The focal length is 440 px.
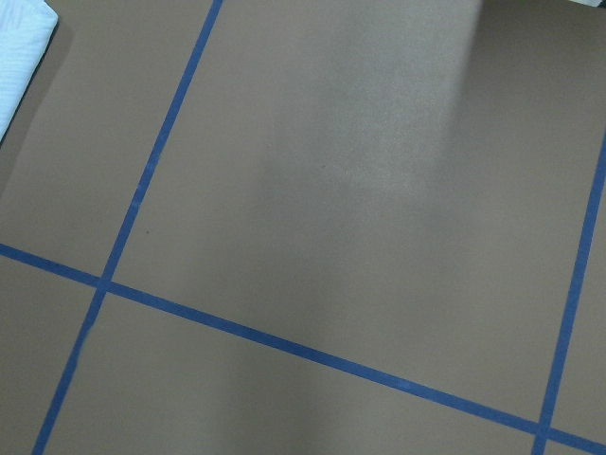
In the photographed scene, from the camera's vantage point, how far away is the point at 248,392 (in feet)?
1.237

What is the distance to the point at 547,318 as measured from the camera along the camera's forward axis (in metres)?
0.379

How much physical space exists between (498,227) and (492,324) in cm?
8.7

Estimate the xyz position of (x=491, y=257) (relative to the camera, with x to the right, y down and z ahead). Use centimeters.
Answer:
(16.7, 2.8, 39.0)

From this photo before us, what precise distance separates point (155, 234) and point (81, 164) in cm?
10.1

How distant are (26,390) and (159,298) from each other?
0.140 meters

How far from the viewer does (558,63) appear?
1.371 ft

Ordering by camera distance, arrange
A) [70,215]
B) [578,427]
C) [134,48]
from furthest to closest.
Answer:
[134,48] > [70,215] > [578,427]

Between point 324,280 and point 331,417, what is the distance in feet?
0.381

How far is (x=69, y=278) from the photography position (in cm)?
39.9

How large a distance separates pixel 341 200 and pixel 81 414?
29.5 centimetres

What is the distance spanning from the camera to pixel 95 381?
0.383 meters

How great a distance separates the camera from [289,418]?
1.223ft

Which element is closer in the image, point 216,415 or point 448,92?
point 216,415

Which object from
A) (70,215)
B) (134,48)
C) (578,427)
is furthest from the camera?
(134,48)

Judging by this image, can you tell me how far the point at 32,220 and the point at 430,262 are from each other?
369 millimetres

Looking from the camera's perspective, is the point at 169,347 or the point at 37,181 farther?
the point at 37,181

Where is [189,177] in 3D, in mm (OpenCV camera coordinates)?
(-107, -45, 411)

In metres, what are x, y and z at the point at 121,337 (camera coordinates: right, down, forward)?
(-0.162, 0.099, 0.388)

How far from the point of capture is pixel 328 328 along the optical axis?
384 millimetres

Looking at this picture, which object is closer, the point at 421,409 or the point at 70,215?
the point at 421,409

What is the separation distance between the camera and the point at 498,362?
37.4 centimetres

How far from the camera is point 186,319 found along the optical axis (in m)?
0.389
